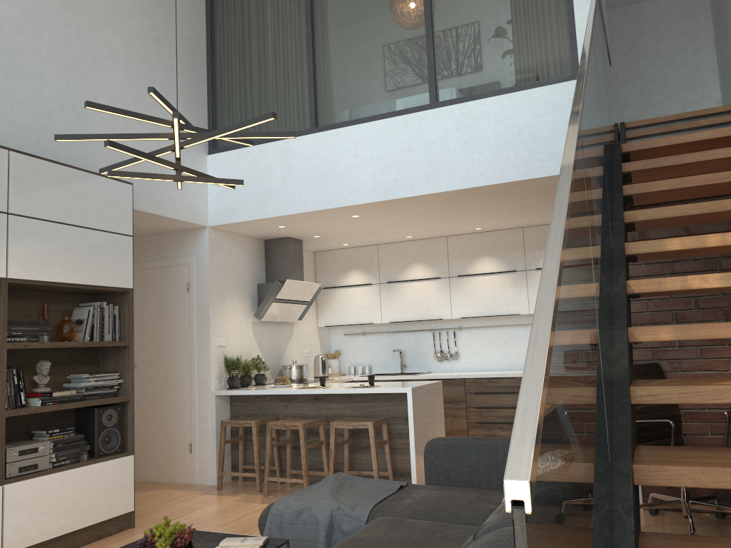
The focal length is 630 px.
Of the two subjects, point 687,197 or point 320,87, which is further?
point 320,87

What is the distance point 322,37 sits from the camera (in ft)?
18.9

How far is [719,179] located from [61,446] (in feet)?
13.3

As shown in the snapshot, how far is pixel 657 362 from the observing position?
4.31 m

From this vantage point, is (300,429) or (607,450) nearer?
(607,450)

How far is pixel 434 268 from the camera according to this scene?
726 centimetres

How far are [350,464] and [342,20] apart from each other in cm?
392

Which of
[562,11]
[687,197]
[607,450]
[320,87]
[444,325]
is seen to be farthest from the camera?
[444,325]

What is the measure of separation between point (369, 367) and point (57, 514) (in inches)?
171

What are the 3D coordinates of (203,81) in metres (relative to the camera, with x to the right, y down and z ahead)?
(-1.58, -1.88, 6.17)

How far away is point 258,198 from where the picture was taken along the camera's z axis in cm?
584

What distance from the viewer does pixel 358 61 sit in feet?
18.3

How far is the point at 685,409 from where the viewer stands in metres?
4.26

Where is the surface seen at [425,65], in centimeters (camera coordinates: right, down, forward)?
(50, -175, 530)

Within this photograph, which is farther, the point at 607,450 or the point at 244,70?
the point at 244,70

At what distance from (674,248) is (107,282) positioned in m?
3.58

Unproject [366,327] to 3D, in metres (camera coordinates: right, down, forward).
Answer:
(0.01, 0.67, 7.90)

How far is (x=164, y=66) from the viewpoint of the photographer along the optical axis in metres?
5.68

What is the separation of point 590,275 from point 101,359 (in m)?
4.11

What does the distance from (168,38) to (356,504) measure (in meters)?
4.57

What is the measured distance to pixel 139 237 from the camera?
6396 mm

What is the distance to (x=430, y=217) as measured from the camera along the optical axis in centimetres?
613

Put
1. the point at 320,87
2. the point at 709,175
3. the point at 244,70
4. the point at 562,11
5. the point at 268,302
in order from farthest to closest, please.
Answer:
the point at 268,302, the point at 244,70, the point at 320,87, the point at 562,11, the point at 709,175
